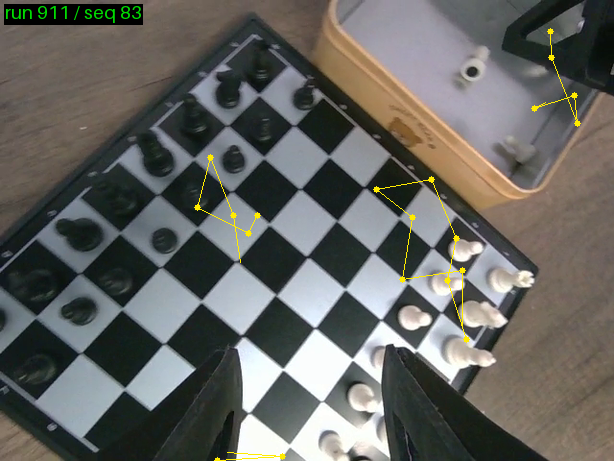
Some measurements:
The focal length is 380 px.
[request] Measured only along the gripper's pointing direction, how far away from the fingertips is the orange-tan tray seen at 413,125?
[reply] About 189 mm, forward only.
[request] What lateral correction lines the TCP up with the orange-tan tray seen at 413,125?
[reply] 68 mm right or so.
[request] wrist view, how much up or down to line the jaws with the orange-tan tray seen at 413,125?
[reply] Move 31 mm up.
